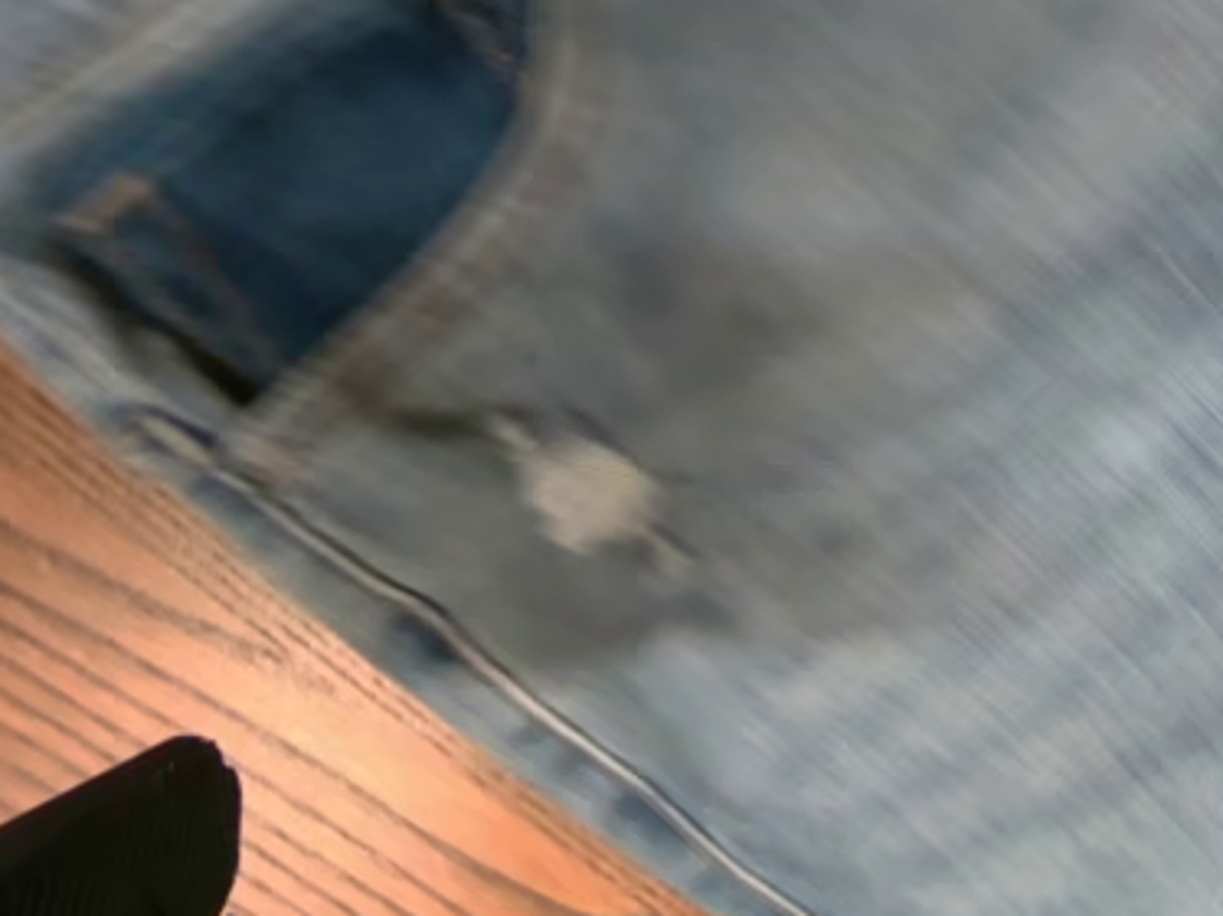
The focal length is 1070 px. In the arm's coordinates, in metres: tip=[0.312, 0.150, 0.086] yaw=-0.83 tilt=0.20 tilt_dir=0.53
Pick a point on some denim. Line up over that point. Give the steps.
Denim: at (1044, 390)
Going straight down, the gripper lands at: (717, 481)
Gap right in the image ≈ 0.057 m
Gap up in the image ≈ 0.017 m
Image right, in the arm's axes = (cos(yaw), sin(yaw)) = (cos(-0.83), sin(-0.83)) = (0.675, -0.738)
Image up, in the arm's axes = (-sin(yaw), cos(yaw)) = (0.738, 0.675)
Move = gap right * image right + gap up * image up = 0.057 * (0.675, -0.738) + 0.017 * (0.738, 0.675) = (0.051, -0.031) m
New position = tip + move = (0.312, 0.150) + (0.051, -0.031) = (0.363, 0.119) m
Distance to move = sqrt(0.051^2 + (-0.031)^2) = 0.060 m
Lined up already (within 0.02 m)? 0.060 >= 0.02, so no
